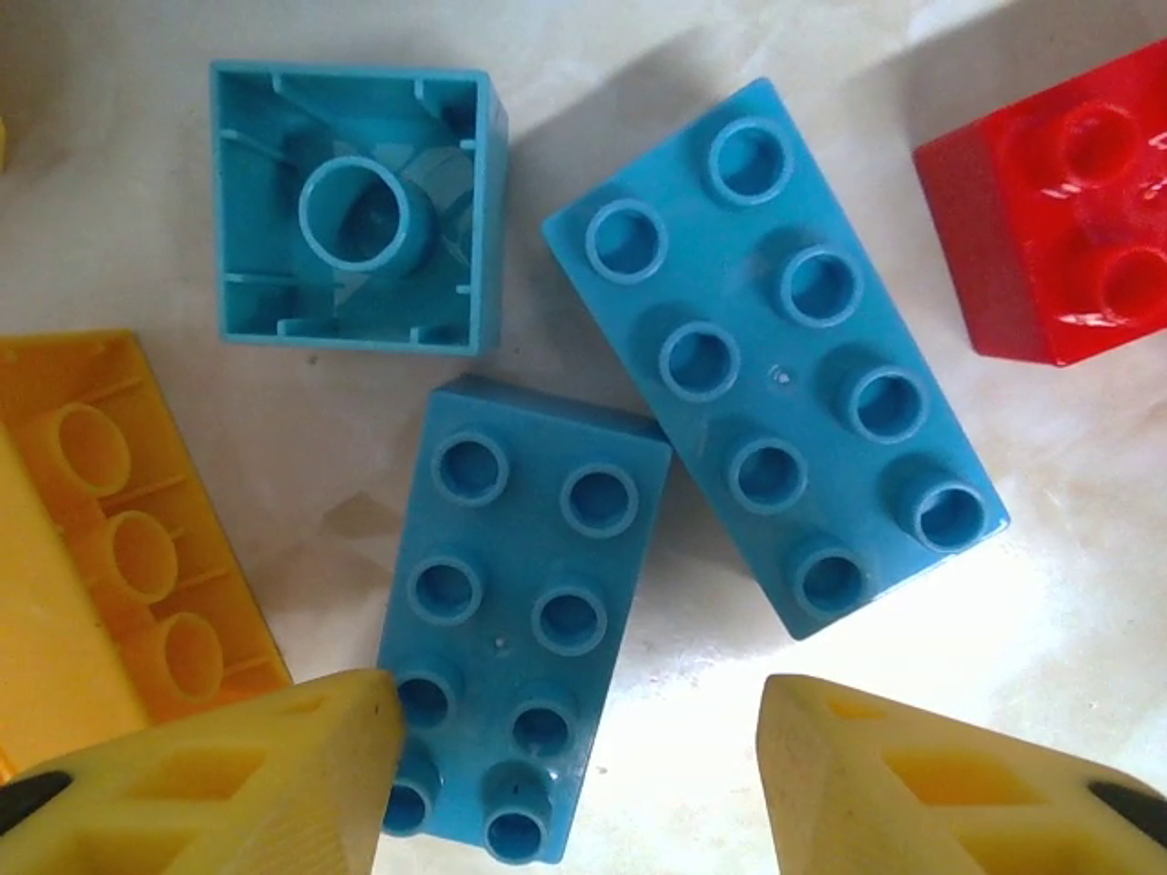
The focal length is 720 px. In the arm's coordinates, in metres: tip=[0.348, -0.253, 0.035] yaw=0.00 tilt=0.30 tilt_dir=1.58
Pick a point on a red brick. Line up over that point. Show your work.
Red brick: pixel (1067, 210)
Where the gripper would land: (577, 701)
Gap right in the image ≈ 0.057 m
Gap up in the image ≈ 0.063 m
Image right, in the arm's axes = (cos(yaw), sin(yaw)) = (cos(0.00), sin(0.00)) = (1.000, 0.000)
Image up, in the arm's axes = (-sin(yaw), cos(yaw)) = (0.000, 1.000)
Move = gap right × image right + gap up × image up = 0.057 × (1.000, 0.000) + 0.063 × (0.000, 1.000) = (0.057, 0.063) m
New position = tip + move = (0.348, -0.253) + (0.057, 0.063) = (0.405, -0.190) m
Length of the move = √(0.057² + 0.063²) = 0.085 m
Lined up before the move (within 0.02 m)? 0.085 ≥ 0.02, so no
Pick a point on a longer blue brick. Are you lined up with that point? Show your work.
Longer blue brick: pixel (775, 356)
Where the gripper would land: (577, 701)
Gap right in the image ≈ 0.023 m
Gap up in the image ≈ 0.046 m
Image right, in the arm's axes = (cos(yaw), sin(yaw)) = (cos(0.00), sin(0.00)) = (1.000, 0.000)
Image up, in the arm's axes = (-sin(yaw), cos(yaw)) = (0.000, 1.000)
Move = gap right × image right + gap up × image up = 0.023 × (1.000, 0.000) + 0.046 × (0.000, 1.000) = (0.023, 0.046) m
New position = tip + move = (0.348, -0.253) + (0.023, 0.046) = (0.371, -0.207) m
Length of the move = √(0.023² + 0.046²) = 0.051 m
Lined up (within 0.02 m)? 0.051 ≥ 0.02, so no
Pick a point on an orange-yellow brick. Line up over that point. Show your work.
Orange-yellow brick: pixel (128, 529)
Where the gripper would land: (577, 701)
Gap right in the image ≈ -0.061 m
Gap up in the image ≈ 0.022 m
Image right, in the arm's axes = (cos(yaw), sin(yaw)) = (cos(0.00), sin(0.00)) = (1.000, 0.000)
Image up, in the arm's axes = (-sin(yaw), cos(yaw)) = (0.000, 1.000)
Move = gap right × image right + gap up × image up = -0.061 × (1.000, 0.000) + 0.022 × (0.000, 1.000) = (-0.061, 0.022) m
New position = tip + move = (0.348, -0.253) + (-0.061, 0.022) = (0.287, -0.231) m
Length of the move = √((-0.061)² + 0.022²) = 0.065 m
Lined up before the move (within 0.02 m)? 0.065 ≥ 0.02, so no
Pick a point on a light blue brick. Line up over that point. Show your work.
Light blue brick: pixel (502, 602)
Where the gripper would land: (577, 701)
Gap right in the image ≈ -0.010 m
Gap up in the image ≈ 0.014 m
Image right, in the arm's axes = (cos(yaw), sin(yaw)) = (cos(0.00), sin(0.00)) = (1.000, 0.000)
Image up, in the arm's axes = (-sin(yaw), cos(yaw)) = (0.000, 1.000)
Move = gap right × image right + gap up × image up = -0.010 × (1.000, 0.000) + 0.014 × (0.000, 1.000) = (-0.010, 0.014) m
New position = tip + move = (0.348, -0.253) + (-0.010, 0.014) = (0.338, -0.239) m
Length of the move = √((-0.010)² + 0.014²) = 0.017 m
Lined up before the move (within 0.02 m)? 0.017 < 0.02, so yes
